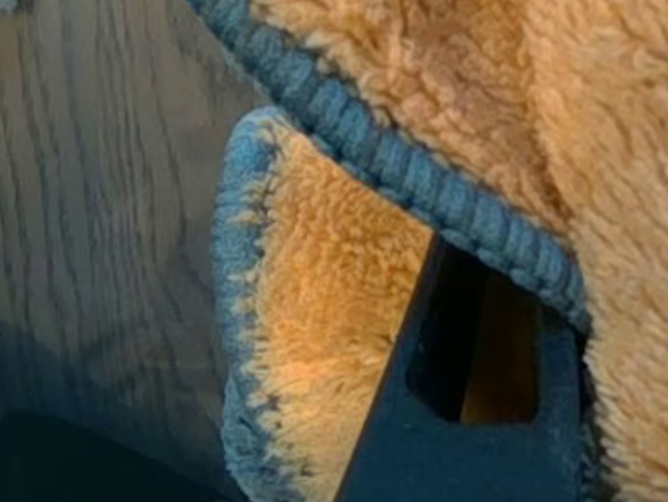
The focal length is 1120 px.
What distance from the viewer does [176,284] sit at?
54.0 cm

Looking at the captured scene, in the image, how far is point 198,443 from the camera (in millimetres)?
584

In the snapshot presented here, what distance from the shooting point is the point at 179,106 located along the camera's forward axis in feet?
1.61

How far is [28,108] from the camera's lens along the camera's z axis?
506 millimetres

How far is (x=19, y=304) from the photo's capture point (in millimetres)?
564

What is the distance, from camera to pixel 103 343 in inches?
22.32

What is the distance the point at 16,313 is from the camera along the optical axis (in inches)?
22.36

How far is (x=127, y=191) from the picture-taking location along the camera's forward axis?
1.702 feet

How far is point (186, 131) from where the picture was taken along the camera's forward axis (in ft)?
1.63
